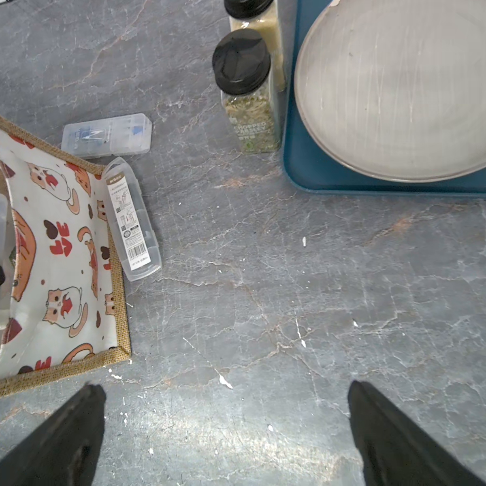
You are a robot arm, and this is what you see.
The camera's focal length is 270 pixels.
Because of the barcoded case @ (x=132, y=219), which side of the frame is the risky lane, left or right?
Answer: left
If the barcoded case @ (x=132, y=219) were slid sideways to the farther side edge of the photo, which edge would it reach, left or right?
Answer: right
